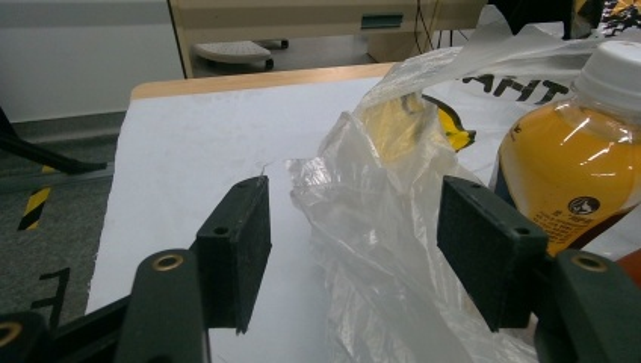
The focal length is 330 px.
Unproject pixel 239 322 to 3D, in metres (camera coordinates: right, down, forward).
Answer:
(-0.018, 0.032, 0.074)

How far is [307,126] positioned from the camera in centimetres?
37.7

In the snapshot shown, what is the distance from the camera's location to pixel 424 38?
5.236ft

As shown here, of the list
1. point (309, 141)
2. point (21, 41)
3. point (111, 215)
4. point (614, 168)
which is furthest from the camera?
point (21, 41)

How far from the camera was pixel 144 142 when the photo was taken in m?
0.334

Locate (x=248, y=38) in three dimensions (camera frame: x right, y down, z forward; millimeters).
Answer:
(-304, -601, 1374)

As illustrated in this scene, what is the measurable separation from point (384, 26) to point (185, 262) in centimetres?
166.9

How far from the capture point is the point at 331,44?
7.283ft

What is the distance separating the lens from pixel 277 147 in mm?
344

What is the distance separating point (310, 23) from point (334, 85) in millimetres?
1103

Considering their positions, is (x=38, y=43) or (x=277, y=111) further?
(x=38, y=43)

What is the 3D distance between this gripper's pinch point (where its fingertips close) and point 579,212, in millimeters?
101

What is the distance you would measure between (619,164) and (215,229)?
0.153 metres

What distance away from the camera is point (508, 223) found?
73mm

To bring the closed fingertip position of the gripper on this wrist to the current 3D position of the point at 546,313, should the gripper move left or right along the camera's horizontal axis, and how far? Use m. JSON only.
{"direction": "right", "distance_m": 0.035}

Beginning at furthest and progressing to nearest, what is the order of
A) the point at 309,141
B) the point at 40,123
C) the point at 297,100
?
the point at 40,123 > the point at 297,100 > the point at 309,141

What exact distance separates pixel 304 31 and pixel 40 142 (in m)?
1.147

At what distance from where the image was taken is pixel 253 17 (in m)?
1.325

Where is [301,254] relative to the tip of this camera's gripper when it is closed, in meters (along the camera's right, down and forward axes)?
(-0.024, 0.047, 0.132)

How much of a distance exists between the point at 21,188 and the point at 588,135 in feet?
4.779

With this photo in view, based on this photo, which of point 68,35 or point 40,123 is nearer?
point 68,35

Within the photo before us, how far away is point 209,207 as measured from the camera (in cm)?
27.4

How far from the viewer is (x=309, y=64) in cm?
195.8

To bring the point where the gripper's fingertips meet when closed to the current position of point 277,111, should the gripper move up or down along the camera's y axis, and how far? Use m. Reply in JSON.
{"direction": "up", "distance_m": 0.093}

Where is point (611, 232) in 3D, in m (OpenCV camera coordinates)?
(0.246, 0.043, 0.276)

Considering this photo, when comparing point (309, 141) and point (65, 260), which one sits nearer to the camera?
point (309, 141)

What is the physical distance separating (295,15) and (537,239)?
1495mm
